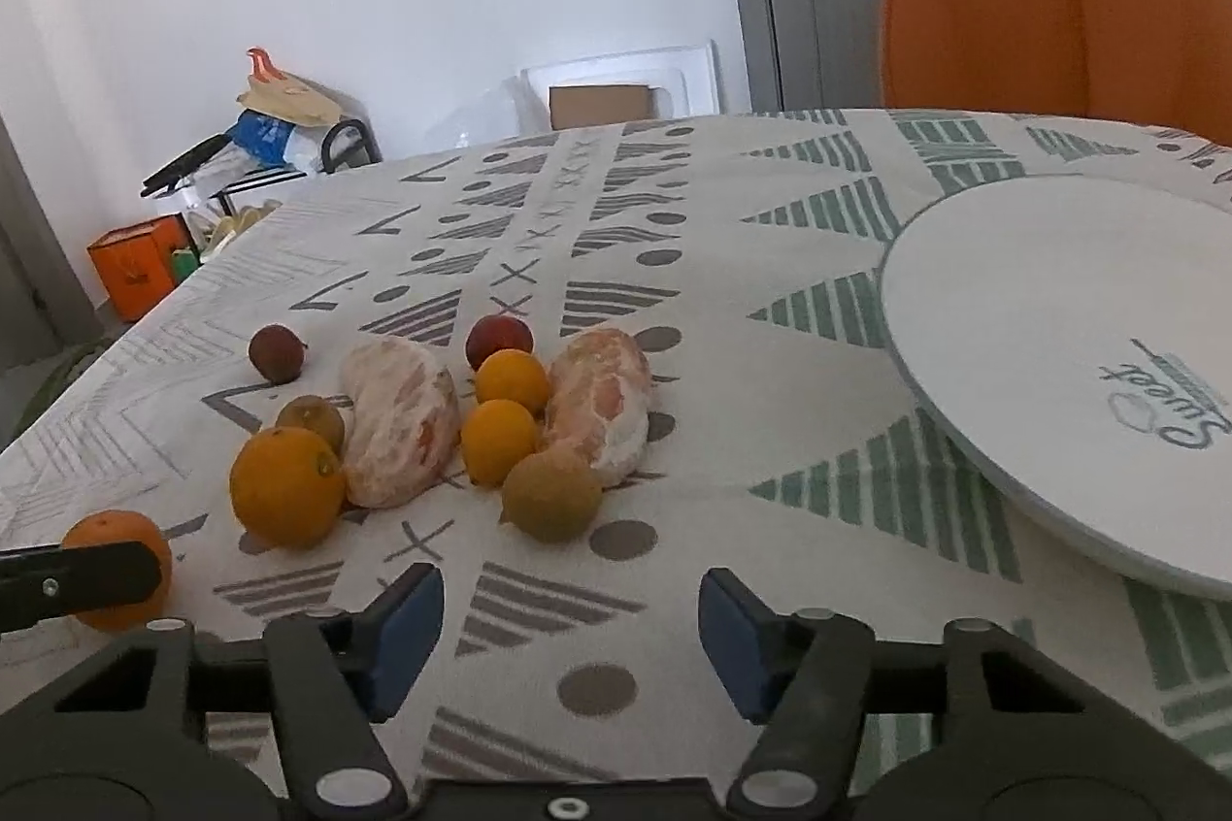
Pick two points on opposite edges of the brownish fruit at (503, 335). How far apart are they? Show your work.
Physical size: about 2.4 cm
Endpoints: (465, 348), (528, 327)
Size in the image = sqrt((528 - 465)^2 + (348 - 327)^2) = 66 px
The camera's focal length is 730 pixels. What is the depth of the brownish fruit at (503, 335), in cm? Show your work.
Distance from the camera = focal length * physical size / size in the image = 730 * 2.4 / 66 = 26.5 cm
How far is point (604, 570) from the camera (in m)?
0.193
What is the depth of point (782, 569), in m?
0.179
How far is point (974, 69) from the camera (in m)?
0.536
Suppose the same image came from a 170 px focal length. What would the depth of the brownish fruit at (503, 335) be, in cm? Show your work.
Distance from the camera = focal length * physical size / size in the image = 170 * 2.4 / 66 = 6.2 cm
